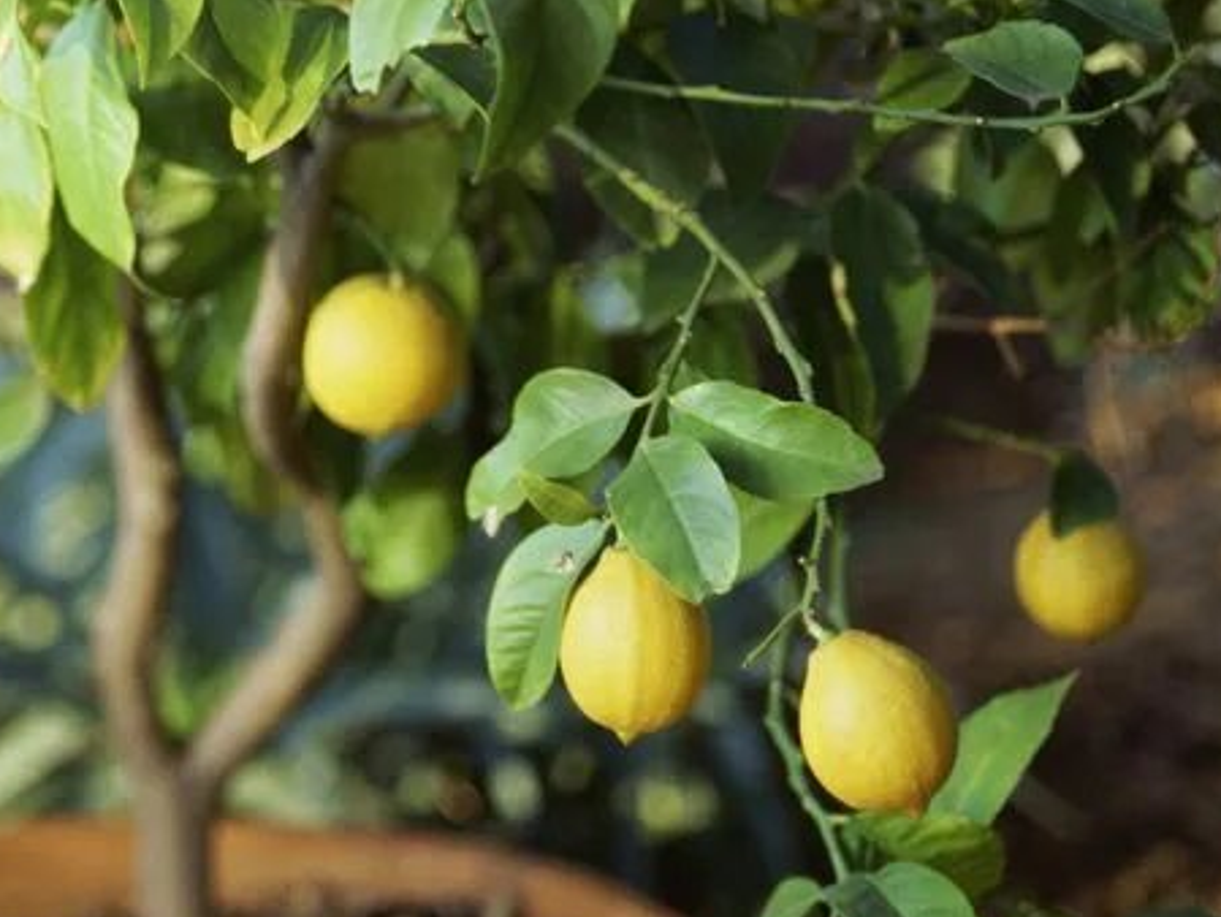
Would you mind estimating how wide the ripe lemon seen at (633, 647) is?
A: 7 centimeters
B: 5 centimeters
B
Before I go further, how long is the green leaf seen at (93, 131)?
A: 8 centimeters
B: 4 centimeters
A
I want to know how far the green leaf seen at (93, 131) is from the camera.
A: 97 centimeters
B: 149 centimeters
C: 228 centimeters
B
